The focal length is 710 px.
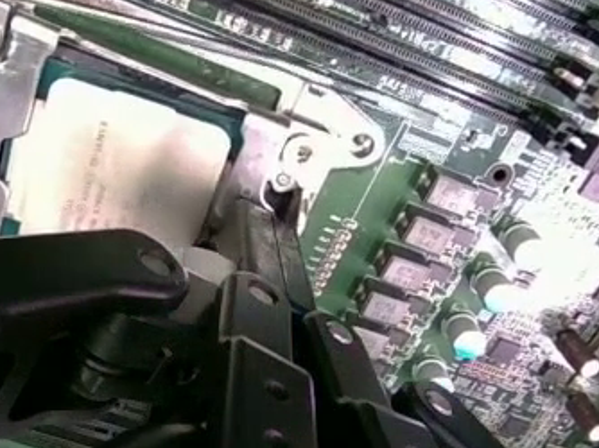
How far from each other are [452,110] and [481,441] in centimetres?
7.2

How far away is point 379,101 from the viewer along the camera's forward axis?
0.16 metres

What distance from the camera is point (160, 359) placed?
0.361 ft

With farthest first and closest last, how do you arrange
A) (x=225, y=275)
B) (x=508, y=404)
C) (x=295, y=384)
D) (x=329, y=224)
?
(x=508, y=404) > (x=329, y=224) > (x=225, y=275) > (x=295, y=384)

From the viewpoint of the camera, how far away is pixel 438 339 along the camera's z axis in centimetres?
18.6

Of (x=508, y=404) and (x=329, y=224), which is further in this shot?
(x=508, y=404)

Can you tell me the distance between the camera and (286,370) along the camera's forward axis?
0.329 ft

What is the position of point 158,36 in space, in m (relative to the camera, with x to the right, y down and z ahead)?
(-0.029, -0.038, 0.145)

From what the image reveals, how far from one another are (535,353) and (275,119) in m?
0.09

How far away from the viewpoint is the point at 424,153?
0.16 m

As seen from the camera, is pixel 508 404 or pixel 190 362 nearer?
pixel 190 362

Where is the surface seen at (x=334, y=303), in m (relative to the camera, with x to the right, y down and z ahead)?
(0.008, 0.020, 0.179)

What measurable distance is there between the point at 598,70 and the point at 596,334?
0.07 m

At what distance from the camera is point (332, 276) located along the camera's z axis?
17.5 centimetres

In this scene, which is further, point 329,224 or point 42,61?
point 329,224

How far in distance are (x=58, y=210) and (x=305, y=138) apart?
0.06 metres

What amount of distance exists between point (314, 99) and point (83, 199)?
0.176 ft

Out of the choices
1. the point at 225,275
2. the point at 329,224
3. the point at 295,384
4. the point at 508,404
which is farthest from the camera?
the point at 508,404

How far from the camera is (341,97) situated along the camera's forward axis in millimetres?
155

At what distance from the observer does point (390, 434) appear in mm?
98

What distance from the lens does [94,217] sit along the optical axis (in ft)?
0.50

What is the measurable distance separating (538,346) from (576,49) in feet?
0.25

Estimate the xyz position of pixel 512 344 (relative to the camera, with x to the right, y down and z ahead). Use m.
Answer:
(0.054, 0.031, 0.187)
